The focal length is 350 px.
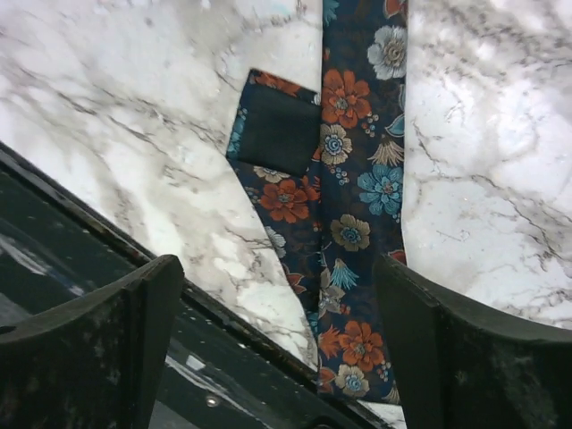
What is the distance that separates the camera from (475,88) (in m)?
0.193

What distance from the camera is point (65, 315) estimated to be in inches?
3.30

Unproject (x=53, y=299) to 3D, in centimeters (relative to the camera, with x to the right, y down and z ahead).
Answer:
(-21.9, 7.7, 32.2)

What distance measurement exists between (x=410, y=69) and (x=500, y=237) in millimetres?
120

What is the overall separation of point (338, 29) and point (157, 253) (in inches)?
8.19

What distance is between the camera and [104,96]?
239mm

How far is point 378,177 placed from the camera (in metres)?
0.207

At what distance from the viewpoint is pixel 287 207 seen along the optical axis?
23.6cm

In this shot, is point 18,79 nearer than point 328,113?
No

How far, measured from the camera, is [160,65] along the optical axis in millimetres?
223

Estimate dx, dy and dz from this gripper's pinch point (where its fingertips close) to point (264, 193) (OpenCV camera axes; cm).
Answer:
(-1.0, -3.5, 8.3)

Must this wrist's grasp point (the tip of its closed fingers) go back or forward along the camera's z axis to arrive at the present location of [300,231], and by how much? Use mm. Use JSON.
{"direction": "forward", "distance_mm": 90}

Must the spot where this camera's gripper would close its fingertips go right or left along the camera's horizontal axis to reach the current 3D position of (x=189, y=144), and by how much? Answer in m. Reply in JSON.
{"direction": "left", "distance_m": 0.062}

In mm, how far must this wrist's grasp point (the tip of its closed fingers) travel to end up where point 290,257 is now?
97

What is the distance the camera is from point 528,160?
202 mm

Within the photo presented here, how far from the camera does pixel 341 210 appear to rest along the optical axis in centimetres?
21.5

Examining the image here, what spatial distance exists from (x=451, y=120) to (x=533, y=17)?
0.197 ft

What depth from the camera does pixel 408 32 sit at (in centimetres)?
19.0

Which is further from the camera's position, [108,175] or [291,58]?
[108,175]

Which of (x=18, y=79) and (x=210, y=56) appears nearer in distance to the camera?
(x=210, y=56)

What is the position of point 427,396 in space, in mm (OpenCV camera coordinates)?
(36, 46, 90)

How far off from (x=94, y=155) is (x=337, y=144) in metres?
0.181

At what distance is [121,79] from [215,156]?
0.263ft

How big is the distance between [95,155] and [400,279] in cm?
24.2

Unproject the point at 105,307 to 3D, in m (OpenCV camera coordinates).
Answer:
(-0.047, 0.023, 0.089)

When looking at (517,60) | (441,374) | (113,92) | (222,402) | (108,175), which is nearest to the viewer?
(441,374)

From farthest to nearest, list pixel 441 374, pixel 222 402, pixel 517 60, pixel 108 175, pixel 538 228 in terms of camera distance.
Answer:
pixel 222 402 > pixel 108 175 > pixel 538 228 > pixel 517 60 > pixel 441 374
